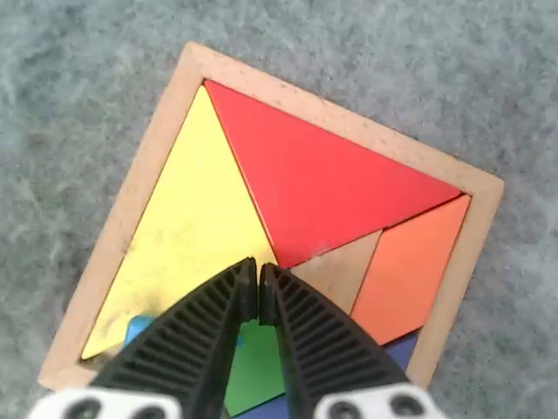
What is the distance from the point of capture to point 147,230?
0.447 feet

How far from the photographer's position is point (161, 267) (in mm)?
136

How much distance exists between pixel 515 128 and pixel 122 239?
0.152 m

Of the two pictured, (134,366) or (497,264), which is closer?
(134,366)

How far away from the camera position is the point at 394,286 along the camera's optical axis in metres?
0.142

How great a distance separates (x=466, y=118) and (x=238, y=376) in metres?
0.126

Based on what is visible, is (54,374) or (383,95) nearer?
(54,374)

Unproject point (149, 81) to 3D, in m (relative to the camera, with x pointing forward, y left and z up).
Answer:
(0.146, 0.051, 0.047)

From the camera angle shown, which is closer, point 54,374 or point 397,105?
point 54,374

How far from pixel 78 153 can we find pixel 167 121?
0.035m

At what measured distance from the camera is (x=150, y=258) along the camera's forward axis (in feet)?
0.445

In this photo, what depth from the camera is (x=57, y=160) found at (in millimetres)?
141

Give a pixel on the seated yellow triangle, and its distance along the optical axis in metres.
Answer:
(187, 227), 0.138 metres

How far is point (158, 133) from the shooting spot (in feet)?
0.456

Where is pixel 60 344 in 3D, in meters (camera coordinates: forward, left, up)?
(0.130, 0.075, -0.044)

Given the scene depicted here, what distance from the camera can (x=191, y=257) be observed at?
137 millimetres

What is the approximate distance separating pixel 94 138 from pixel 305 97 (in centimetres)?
7.8

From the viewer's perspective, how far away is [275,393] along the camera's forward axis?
13.4 cm
